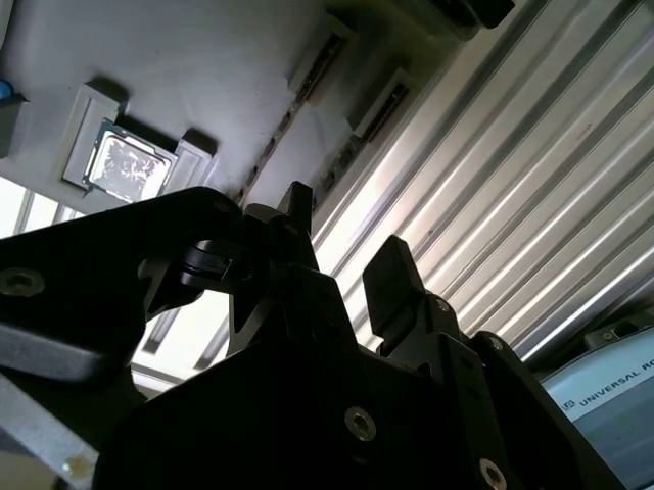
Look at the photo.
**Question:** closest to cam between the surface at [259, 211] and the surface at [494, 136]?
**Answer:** surface at [259, 211]

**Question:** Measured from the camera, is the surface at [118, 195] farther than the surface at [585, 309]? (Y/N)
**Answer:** N

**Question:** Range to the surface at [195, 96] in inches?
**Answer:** 7.7

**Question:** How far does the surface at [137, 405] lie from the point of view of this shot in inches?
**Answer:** 2.5

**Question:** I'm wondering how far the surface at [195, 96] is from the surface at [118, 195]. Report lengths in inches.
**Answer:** 2.6

